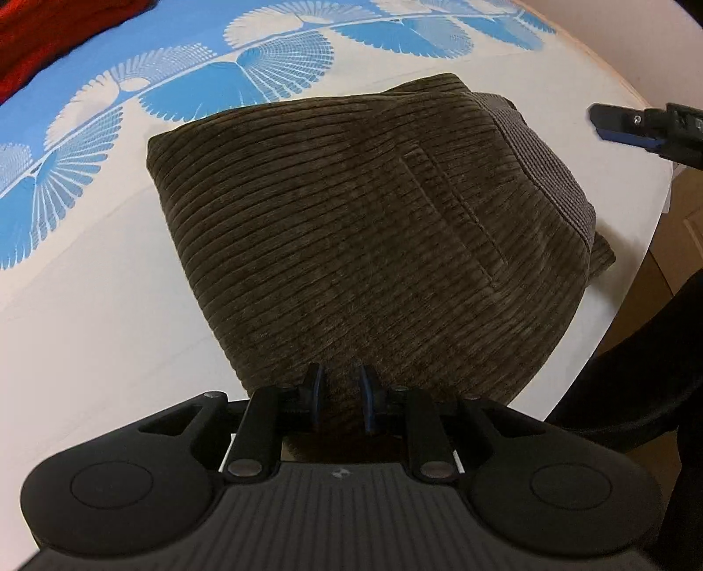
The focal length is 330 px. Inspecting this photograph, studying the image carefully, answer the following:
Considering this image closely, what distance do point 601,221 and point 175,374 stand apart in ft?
1.384

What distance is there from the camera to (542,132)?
31.2 centimetres

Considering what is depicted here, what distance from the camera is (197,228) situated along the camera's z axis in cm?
14.1

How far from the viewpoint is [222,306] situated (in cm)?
14.0

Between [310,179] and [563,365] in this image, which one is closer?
[310,179]

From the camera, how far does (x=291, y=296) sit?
0.138 meters

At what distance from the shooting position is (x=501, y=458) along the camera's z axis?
0.058 m

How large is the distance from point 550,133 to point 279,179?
36.7 centimetres

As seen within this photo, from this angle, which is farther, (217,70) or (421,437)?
(217,70)

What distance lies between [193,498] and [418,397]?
6.9 cm

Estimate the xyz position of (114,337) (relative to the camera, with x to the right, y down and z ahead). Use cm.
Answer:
(-16.8, 3.1, 19.7)

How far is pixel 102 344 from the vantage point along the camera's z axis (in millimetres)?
194

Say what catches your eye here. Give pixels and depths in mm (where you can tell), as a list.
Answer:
- pants (374, 229)
- counter (88, 316): 200 mm

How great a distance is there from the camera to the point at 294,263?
14.2cm

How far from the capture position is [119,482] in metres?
0.046

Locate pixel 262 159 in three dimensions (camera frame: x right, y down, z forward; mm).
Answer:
(-39, -65, 146)

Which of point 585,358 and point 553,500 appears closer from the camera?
point 553,500

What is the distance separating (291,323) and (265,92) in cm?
29.7
